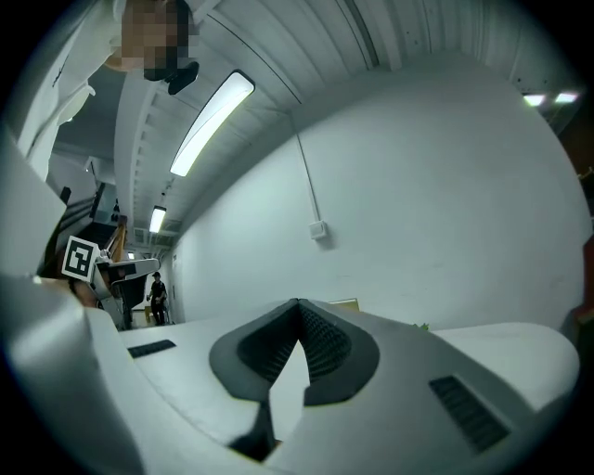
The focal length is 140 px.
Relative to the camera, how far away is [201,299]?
159.9cm

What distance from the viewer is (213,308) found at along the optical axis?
1.380m

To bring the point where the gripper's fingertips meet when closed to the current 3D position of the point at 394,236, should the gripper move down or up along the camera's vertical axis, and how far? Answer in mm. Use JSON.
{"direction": "up", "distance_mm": 39}

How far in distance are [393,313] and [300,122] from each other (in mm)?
1491

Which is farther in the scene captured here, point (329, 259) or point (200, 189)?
point (200, 189)

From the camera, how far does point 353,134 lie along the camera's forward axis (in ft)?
2.498

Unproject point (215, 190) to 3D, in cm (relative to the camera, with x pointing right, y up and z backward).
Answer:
(-119.5, 59.6, -173.8)

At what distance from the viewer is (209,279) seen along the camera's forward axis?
1502 millimetres

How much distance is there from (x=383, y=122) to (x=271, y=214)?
0.986 metres

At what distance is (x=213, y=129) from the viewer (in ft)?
2.753

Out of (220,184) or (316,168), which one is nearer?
(316,168)

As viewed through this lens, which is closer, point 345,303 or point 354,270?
point 345,303

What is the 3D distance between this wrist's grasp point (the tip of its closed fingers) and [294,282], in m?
0.779

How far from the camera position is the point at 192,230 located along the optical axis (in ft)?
6.890

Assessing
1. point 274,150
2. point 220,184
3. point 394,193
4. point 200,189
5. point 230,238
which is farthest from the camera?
point 200,189

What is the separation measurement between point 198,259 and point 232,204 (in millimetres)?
1127

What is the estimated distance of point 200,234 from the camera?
1.849 metres

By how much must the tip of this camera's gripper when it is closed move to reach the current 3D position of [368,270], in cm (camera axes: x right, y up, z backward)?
(33.0, -12.7, -52.2)

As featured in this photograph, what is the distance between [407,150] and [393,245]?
1.693 ft

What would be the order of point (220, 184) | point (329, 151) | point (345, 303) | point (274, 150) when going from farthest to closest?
point (220, 184)
point (274, 150)
point (329, 151)
point (345, 303)

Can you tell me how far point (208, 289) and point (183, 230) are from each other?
1.880 metres

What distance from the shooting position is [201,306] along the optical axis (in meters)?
1.585

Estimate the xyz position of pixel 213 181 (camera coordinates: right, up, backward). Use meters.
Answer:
(-1.320, 0.785, -1.848)

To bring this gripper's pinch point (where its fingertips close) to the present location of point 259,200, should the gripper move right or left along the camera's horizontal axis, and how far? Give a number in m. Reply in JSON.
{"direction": "left", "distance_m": 0.347}

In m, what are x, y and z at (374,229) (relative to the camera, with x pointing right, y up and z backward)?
(0.358, 0.017, -0.639)

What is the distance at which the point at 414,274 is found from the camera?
0.511 metres

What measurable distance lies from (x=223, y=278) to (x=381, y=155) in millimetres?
1683
